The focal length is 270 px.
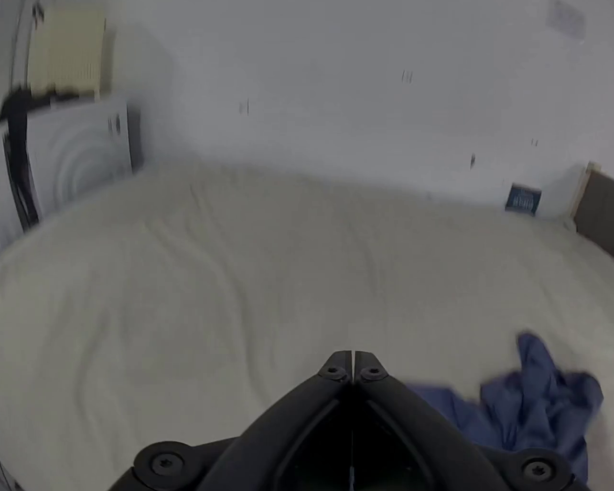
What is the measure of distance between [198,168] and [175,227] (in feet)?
1.612

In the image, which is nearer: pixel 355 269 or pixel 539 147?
pixel 355 269

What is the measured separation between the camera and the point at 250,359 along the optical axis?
344mm

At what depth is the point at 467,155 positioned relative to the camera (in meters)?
0.920

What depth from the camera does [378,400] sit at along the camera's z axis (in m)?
0.074

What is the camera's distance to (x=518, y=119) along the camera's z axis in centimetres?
78.2

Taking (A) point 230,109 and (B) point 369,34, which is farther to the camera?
(A) point 230,109

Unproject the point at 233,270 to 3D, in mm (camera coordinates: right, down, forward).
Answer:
(-137, 46, 496)

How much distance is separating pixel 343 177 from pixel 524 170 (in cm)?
80.0

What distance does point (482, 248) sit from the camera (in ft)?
2.047

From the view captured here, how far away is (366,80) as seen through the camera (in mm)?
879

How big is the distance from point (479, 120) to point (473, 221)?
0.434m

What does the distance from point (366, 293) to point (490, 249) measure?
42.6 centimetres

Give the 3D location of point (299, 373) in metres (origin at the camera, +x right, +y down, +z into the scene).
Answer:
(-0.014, 0.166, 0.331)

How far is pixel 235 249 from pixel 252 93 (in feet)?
2.535

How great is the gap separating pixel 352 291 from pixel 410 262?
0.169m

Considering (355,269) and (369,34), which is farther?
(369,34)

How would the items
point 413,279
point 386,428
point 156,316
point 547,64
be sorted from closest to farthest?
1. point 386,428
2. point 156,316
3. point 413,279
4. point 547,64

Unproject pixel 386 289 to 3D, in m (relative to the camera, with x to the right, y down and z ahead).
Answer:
(0.144, 0.081, 0.479)

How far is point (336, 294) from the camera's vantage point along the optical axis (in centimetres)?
46.3

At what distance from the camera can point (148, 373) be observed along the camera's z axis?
12.03 inches

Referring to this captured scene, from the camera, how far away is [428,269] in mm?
539

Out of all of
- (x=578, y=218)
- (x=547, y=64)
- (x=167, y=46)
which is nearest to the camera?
(x=547, y=64)
